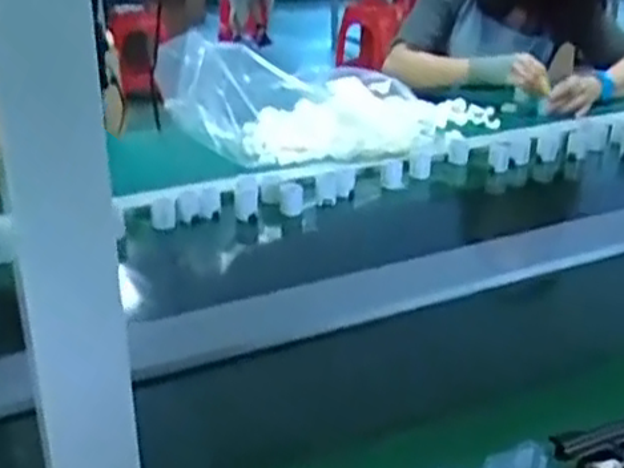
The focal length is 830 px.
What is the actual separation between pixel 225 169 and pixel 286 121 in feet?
0.861

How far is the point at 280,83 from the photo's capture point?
4.475 ft

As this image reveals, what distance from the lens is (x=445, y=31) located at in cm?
183.0

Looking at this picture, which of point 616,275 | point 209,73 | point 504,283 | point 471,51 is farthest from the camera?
point 471,51

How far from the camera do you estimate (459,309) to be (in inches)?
36.73

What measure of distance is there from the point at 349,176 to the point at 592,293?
0.360 m

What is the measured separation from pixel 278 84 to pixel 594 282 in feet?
2.016

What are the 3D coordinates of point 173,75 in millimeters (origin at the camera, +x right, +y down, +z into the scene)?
(-221, -254, 1330)

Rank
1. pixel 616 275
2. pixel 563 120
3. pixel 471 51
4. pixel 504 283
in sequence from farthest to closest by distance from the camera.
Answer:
pixel 471 51 > pixel 563 120 > pixel 616 275 > pixel 504 283

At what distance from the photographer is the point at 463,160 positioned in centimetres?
137.8

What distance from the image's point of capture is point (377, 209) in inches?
50.03

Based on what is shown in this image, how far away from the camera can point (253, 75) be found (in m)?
1.343

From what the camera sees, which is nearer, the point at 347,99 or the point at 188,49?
the point at 188,49

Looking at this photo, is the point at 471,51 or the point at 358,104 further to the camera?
the point at 471,51

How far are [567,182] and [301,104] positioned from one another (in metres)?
0.482

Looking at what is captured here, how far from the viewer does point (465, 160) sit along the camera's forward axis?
4.530 feet

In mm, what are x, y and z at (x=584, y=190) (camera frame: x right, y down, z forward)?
(460, -73, 1391)

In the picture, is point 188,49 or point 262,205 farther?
point 188,49

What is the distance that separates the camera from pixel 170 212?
1.104 meters

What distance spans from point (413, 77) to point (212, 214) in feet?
2.367

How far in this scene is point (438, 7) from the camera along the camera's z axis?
1.703m

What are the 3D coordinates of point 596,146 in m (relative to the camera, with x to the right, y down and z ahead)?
(0.489, -0.150, 1.414)

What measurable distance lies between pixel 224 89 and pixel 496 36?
83.7 centimetres
